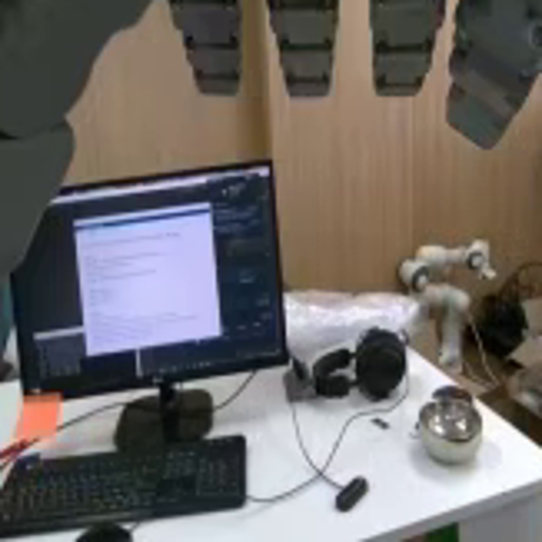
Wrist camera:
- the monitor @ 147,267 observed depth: 92.2 centimeters
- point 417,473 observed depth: 77.4 centimeters
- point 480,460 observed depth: 78.8 centimeters
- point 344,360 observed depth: 107.2 centimeters
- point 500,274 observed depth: 309.2 centimeters
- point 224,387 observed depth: 108.1 centimeters
